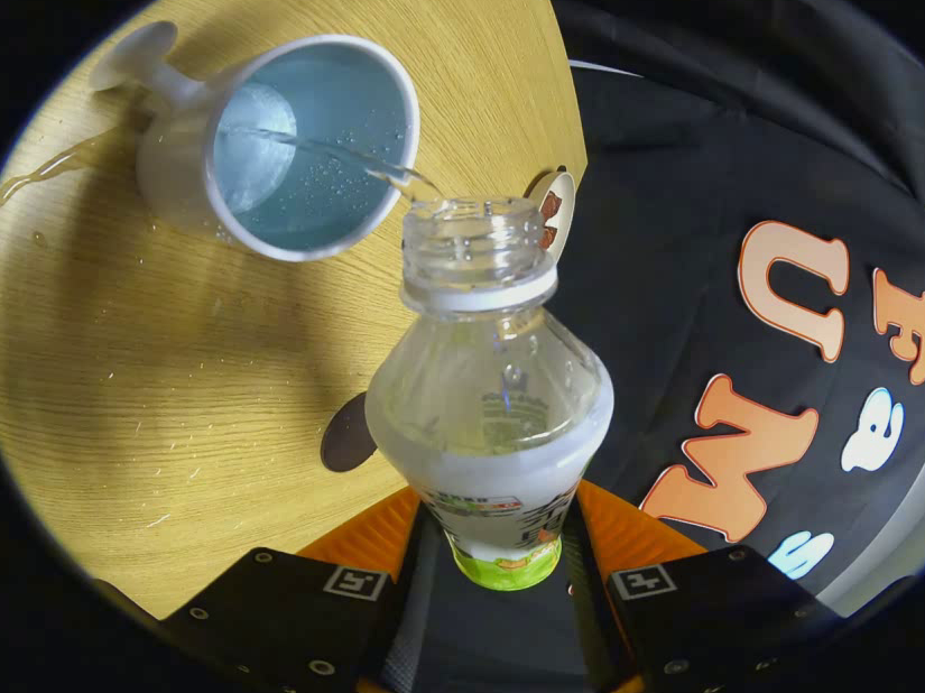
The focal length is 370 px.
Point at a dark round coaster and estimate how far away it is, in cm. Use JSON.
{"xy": [345, 447], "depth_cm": 36.2}
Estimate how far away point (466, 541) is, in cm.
11.0
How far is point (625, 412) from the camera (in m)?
0.652
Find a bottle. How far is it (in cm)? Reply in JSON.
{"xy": [490, 389], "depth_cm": 7.9}
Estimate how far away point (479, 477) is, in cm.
7.5
